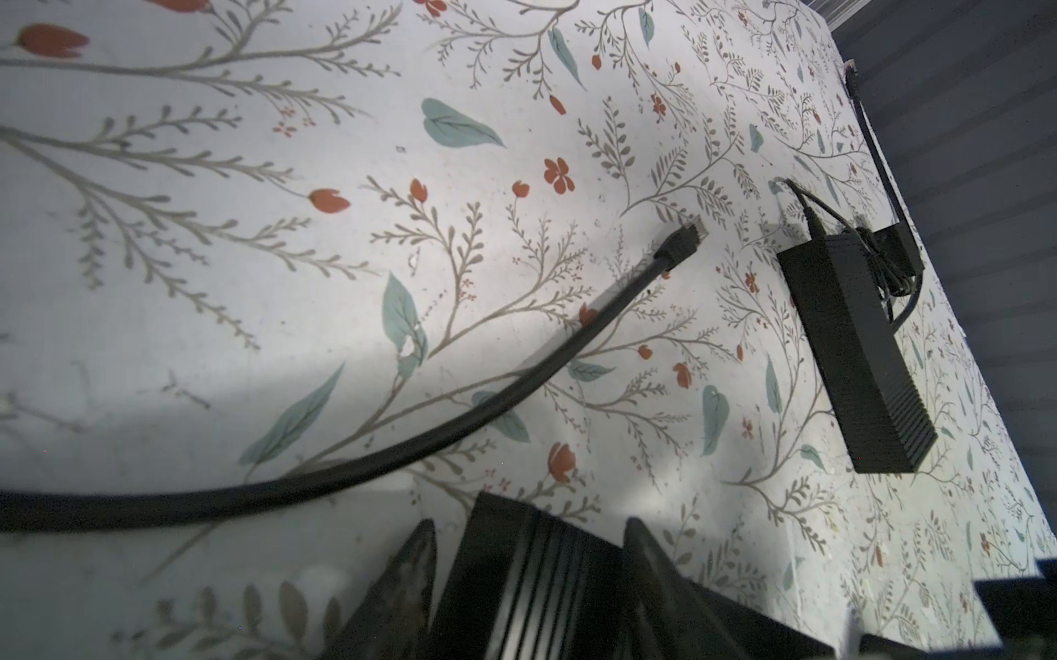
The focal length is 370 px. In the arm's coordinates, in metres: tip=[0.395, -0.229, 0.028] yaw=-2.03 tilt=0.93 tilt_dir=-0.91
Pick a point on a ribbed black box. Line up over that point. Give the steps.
Ribbed black box: at (882, 416)
Where the gripper would land: (525, 544)
Offset right in the image ≈ 0.240 m
Offset up in the image ≈ 0.044 m
Image right, in the arm's axes = (cos(yaw), sin(yaw)) = (cos(-2.03), sin(-2.03)) = (-0.443, -0.896)
Image up, in the arm's axes = (-sin(yaw), cos(yaw)) = (0.896, -0.443)
Move = offset right * image right + offset up * image up = 0.240 * (-0.443, -0.896) + 0.044 * (0.896, -0.443) = (-0.067, -0.235) m
Target = tip + move = (0.395, -0.229) + (-0.067, -0.235) = (0.328, -0.464) m
Length of the move = sqrt((-0.067)^2 + (-0.235)^2) = 0.244 m
Lined up before the move (within 0.02 m)? 0.244 >= 0.02, so no
